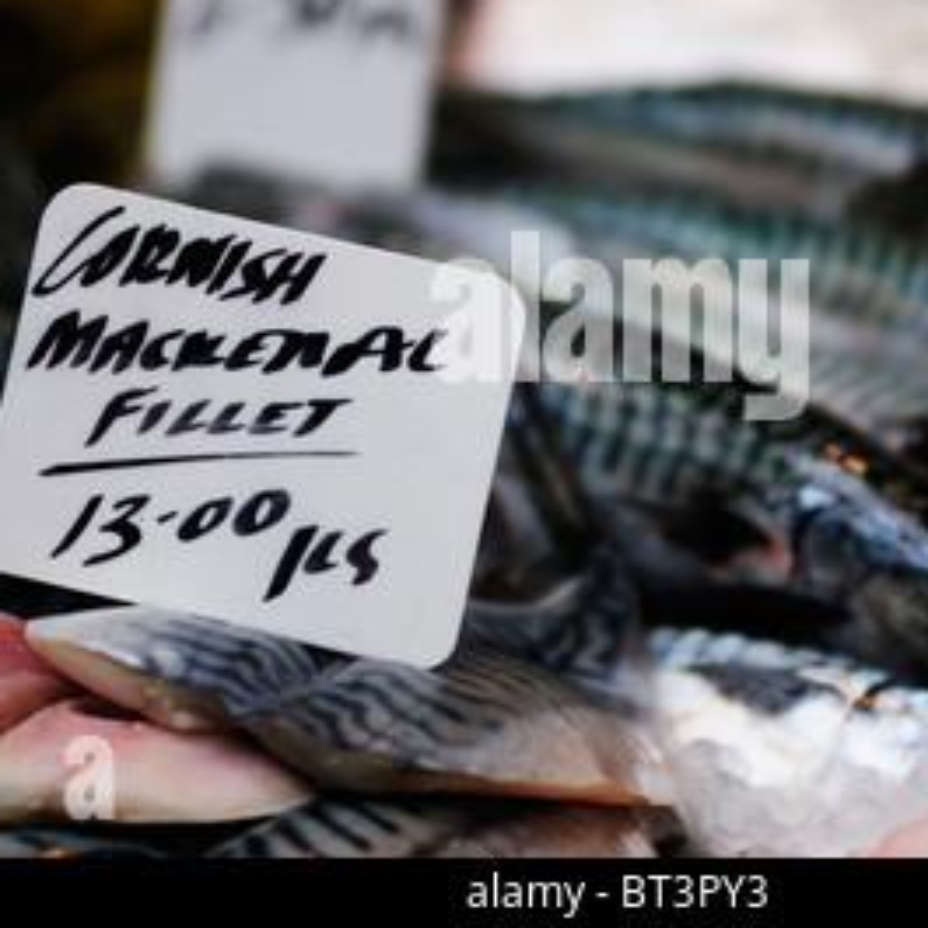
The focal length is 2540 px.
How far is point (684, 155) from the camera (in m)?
0.739
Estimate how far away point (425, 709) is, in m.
0.445
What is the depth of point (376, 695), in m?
0.446
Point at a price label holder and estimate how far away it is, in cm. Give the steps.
Location: (250, 425)
Edges: (12, 362), (488, 481)
Apparent size = √((488 − 12)² + (481 − 362)²) = 491 px
True size ≈ 8.9 cm
Depth = focal length × true size ÷ apparent size = 2540 × 8.9 ÷ 491 = 46.0 cm
